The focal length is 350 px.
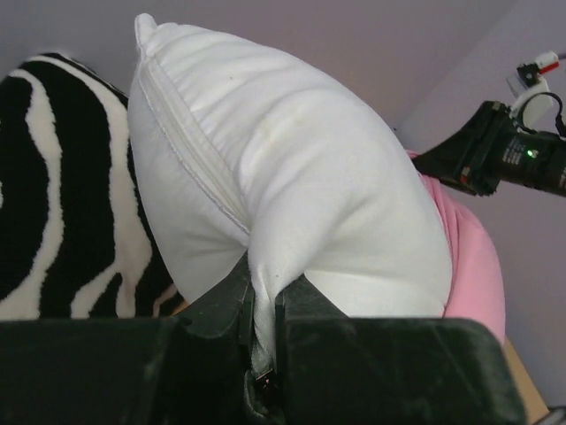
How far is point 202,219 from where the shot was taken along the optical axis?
150mm

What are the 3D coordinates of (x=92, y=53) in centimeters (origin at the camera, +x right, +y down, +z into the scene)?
(-29.8, -25.3, 52.9)

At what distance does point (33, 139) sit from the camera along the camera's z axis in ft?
1.23

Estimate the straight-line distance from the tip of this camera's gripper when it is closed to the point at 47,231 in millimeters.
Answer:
306

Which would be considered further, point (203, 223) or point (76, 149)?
point (76, 149)

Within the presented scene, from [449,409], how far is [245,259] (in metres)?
0.10

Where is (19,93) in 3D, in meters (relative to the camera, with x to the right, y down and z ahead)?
(-0.318, -0.148, 0.410)

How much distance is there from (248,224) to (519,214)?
2.496 feet

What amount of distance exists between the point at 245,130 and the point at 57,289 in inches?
11.60

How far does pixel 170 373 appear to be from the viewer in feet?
0.13

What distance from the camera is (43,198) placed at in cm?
35.4

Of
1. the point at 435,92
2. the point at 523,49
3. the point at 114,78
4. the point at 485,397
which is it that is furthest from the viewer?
the point at 435,92

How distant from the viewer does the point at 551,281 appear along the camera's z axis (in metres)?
0.67

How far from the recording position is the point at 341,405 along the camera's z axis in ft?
0.10

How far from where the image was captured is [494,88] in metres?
0.73

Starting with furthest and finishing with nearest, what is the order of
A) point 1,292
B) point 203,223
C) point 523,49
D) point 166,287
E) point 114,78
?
1. point 523,49
2. point 114,78
3. point 166,287
4. point 1,292
5. point 203,223

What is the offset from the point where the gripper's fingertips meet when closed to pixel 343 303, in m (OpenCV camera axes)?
(0.032, 0.022, 0.003)

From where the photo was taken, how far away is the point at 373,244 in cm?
16.5

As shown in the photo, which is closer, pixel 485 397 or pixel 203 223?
pixel 485 397

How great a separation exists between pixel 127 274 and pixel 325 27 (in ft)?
1.71

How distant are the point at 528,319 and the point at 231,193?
2.645ft

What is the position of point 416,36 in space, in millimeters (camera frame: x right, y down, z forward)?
(263, -364, 691)

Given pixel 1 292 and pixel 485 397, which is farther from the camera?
pixel 1 292

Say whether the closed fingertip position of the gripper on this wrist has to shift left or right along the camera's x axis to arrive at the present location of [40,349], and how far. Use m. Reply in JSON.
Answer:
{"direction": "left", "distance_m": 0.018}

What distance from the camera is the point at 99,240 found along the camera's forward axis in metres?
0.38

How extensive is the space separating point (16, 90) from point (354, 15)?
0.53m

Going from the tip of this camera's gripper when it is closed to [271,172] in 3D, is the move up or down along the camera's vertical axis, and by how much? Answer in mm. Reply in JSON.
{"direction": "up", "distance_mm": 35}
